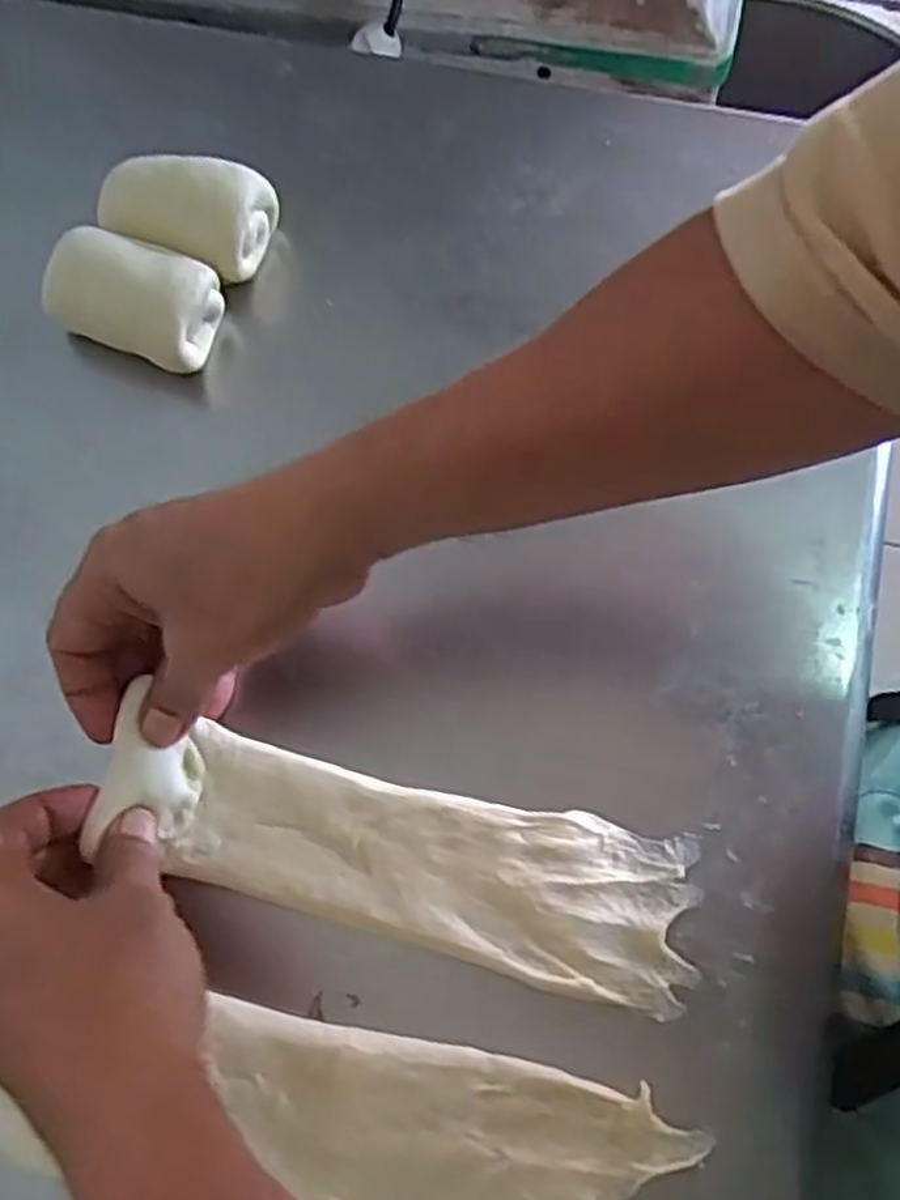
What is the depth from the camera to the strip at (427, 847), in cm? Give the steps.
Opposite edges: (98, 792), (698, 972)
Real span across the view: about 25.3 cm
Span in pixels = sqrt((698 - 98)^2 + (972 - 792)^2) = 626 px
Focal length: about 910 px
Depth = focal length * real span / span in pixels = 910 * 25.3 / 626 = 36.8 cm
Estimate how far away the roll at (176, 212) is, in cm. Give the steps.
Opposite edges: (111, 169), (270, 242)
Real span across the view: about 9.1 cm
Span in pixels = sqrt((270 - 111)^2 + (242 - 169)^2) = 175 px
Depth = focal length * real span / span in pixels = 910 * 9.1 / 175 = 47.3 cm
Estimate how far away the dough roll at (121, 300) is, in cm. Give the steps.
Opposite edges: (46, 264), (217, 332)
Real span across the view: about 9.3 cm
Span in pixels = sqrt((217 - 46)^2 + (332 - 264)^2) = 184 px
Depth = focal length * real span / span in pixels = 910 * 9.3 / 184 = 46.0 cm
